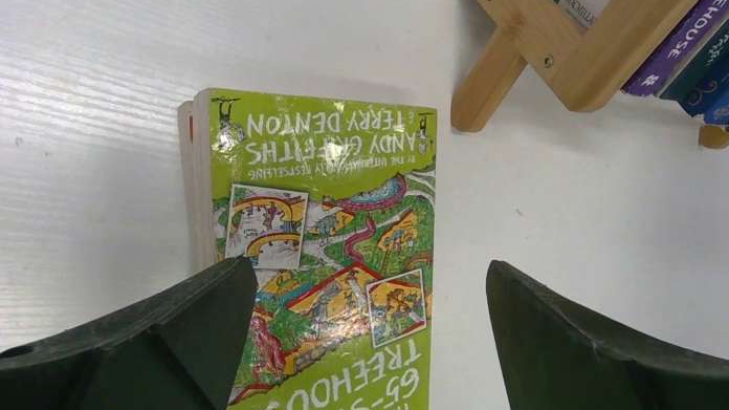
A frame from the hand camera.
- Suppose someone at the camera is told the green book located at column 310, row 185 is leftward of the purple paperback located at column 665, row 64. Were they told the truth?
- yes
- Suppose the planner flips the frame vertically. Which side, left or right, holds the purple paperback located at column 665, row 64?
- right
